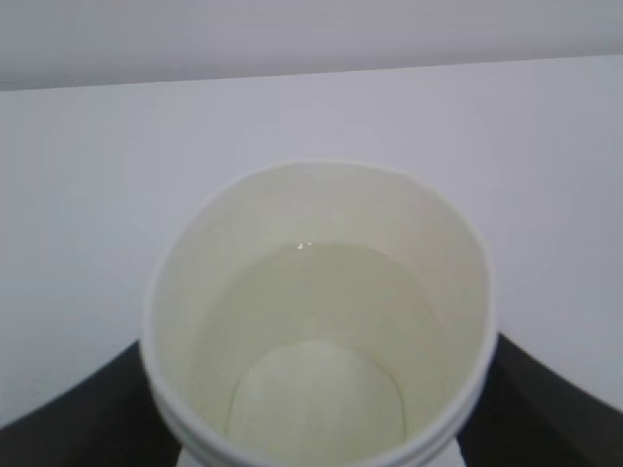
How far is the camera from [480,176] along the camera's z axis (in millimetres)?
276

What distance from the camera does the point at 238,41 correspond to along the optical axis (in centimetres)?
37.7

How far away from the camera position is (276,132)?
1.012ft

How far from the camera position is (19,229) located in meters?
0.229

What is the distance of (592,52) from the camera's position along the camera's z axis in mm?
457

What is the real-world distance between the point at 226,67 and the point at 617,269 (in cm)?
30.6

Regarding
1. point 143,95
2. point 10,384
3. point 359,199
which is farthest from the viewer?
point 143,95

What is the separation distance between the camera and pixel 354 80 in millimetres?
375

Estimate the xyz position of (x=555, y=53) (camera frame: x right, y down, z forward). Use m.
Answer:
(0.227, -0.153, 0.450)

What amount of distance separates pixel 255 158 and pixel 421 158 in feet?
0.329

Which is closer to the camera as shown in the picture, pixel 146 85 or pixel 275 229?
pixel 275 229

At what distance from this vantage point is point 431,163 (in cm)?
28.4

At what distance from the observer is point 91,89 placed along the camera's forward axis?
0.347 meters

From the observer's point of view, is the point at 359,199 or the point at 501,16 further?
the point at 501,16

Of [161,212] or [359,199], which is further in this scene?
[161,212]

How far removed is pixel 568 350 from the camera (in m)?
0.185

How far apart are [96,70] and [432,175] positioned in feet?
0.878

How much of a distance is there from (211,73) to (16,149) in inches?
6.37

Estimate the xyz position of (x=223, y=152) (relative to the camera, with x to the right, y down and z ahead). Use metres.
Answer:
(-0.053, -0.039, 0.288)

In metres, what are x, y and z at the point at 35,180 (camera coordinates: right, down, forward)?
(-0.148, -0.020, 0.259)

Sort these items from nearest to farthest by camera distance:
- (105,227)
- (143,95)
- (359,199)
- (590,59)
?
(359,199) < (105,227) < (143,95) < (590,59)

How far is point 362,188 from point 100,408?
0.080 meters
